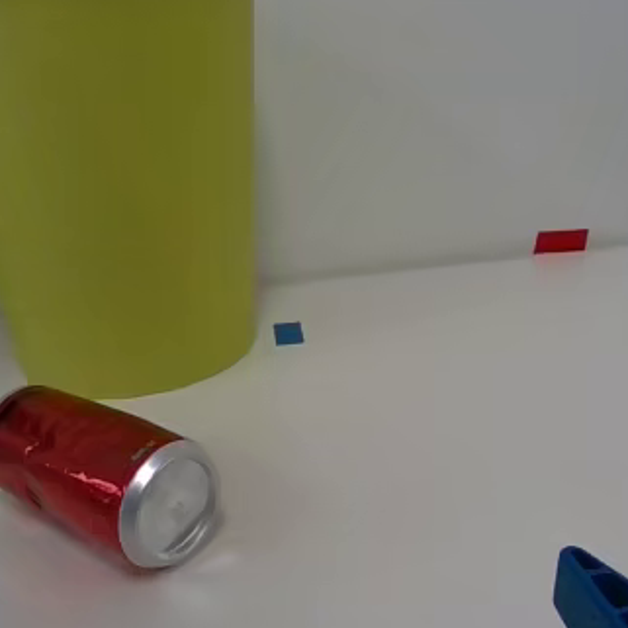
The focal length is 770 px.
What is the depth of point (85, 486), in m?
0.296
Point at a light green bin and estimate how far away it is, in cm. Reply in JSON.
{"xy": [100, 169], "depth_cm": 38.9}
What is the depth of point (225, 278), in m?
0.457
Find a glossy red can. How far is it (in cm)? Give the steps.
Position in the image: (102, 476)
Opposite edges: (74, 536), (128, 412)
Apparent span = √((128 − 74)² + (536 − 412)²) = 135 px
Real span ≈ 5.5 cm
Depth = focal length × real span / apparent span = 770 × 5.5 / 135 = 31.4 cm
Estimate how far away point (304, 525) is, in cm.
32.8
